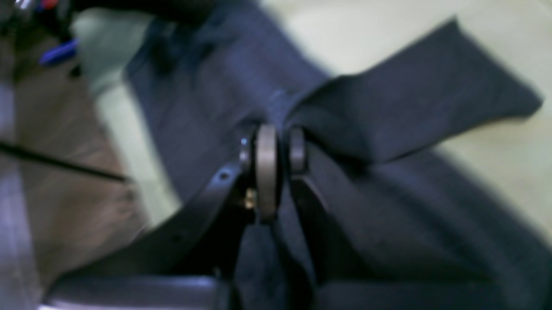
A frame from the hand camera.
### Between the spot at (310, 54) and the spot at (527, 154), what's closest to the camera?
spot at (527, 154)

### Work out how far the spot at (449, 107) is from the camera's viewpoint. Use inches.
6.8

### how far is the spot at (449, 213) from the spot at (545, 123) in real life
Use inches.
4.3

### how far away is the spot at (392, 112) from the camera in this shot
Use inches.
7.1

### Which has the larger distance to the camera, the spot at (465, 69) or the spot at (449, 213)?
spot at (465, 69)

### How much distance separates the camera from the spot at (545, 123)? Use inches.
6.7

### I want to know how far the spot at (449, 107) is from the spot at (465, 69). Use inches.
1.8

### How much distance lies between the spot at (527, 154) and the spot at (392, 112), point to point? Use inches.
3.8

